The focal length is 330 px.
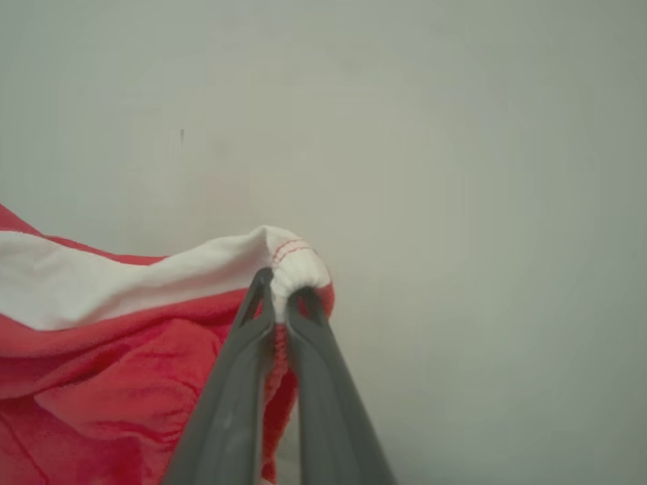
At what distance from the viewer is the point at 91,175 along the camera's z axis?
332mm

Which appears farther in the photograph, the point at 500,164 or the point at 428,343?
the point at 428,343

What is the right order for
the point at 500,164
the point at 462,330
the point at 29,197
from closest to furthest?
the point at 500,164 → the point at 462,330 → the point at 29,197

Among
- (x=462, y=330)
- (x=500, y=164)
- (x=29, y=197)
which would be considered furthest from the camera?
(x=29, y=197)

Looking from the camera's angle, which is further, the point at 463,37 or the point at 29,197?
the point at 29,197

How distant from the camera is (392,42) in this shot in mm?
306

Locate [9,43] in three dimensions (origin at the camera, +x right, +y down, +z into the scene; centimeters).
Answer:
(-33.7, -21.5, 30.7)

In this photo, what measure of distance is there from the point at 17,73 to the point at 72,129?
0.294ft

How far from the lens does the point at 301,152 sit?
290mm

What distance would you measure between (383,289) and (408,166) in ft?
0.372

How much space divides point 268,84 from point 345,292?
0.207 metres

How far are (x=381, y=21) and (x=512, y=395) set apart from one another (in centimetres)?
37.1

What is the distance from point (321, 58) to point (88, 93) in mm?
235

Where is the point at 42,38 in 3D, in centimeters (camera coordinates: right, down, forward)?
(-28.7, -21.0, 29.9)

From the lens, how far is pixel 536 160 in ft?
0.925

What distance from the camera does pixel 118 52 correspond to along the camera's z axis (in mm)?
292

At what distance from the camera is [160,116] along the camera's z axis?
0.301 m

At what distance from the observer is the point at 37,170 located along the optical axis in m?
0.342

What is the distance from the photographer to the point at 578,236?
27.8cm

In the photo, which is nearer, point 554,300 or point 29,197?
point 554,300

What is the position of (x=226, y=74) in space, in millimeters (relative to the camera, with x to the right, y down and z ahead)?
(-88, -153, 291)

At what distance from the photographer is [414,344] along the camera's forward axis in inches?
12.99

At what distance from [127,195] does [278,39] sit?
0.722 ft
